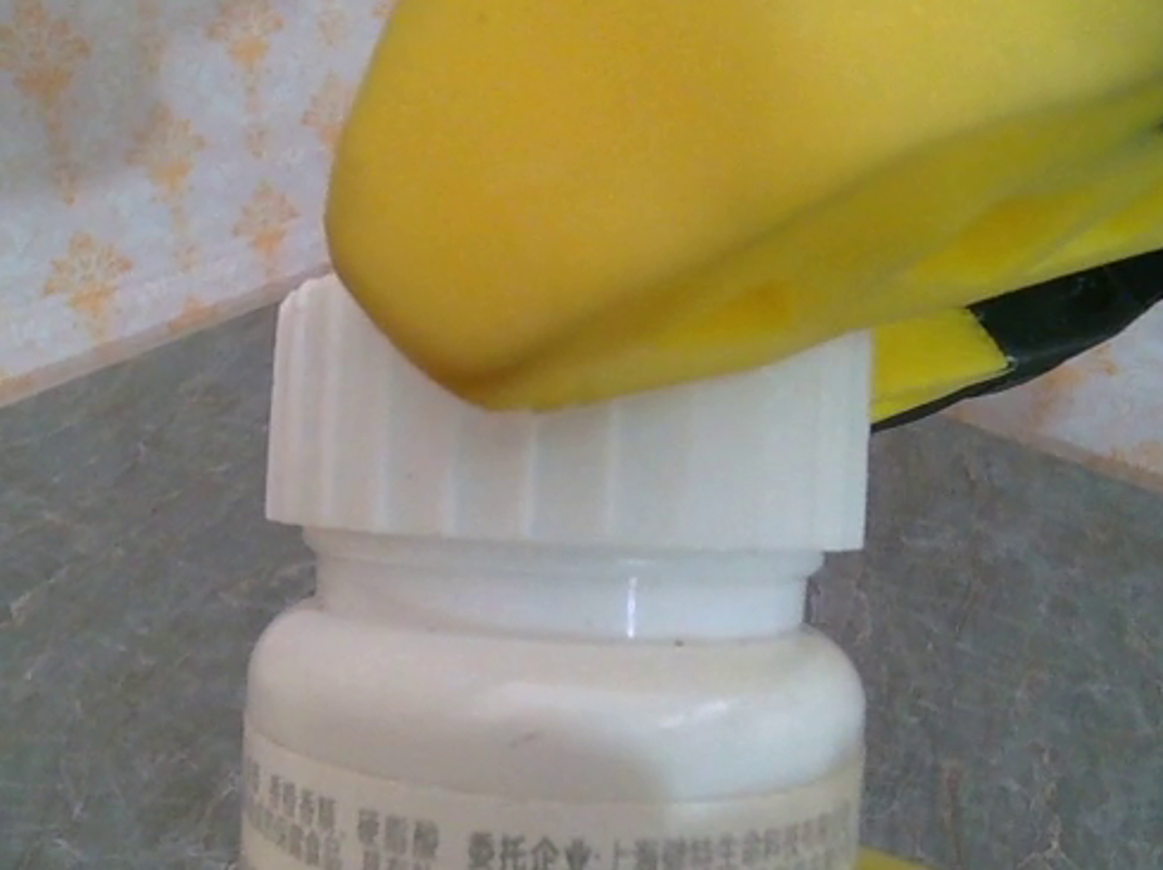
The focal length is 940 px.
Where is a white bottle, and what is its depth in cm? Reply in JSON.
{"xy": [552, 738], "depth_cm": 5.3}
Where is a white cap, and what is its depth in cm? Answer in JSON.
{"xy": [747, 459], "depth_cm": 5.7}
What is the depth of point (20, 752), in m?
0.34
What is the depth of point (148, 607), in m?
0.40
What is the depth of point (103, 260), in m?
0.57
